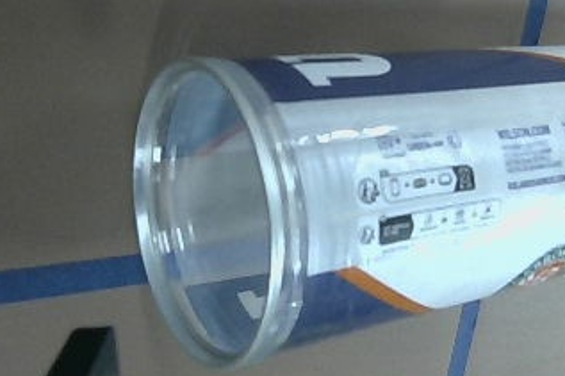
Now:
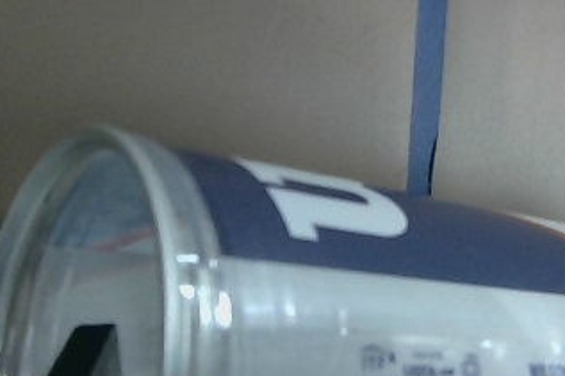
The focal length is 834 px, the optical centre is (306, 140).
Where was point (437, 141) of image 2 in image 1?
out of view
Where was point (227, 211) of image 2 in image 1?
moved
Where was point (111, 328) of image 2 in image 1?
on the gripper
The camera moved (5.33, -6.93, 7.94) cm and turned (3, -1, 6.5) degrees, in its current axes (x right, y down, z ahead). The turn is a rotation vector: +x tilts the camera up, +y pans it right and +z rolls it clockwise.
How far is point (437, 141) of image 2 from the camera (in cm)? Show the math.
In image 1: out of view, so can't triangulate
Depth ~ 22.0 cm
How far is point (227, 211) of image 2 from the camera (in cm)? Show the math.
In image 1: it moved, so can't triangulate
Depth ~ 11.9 cm
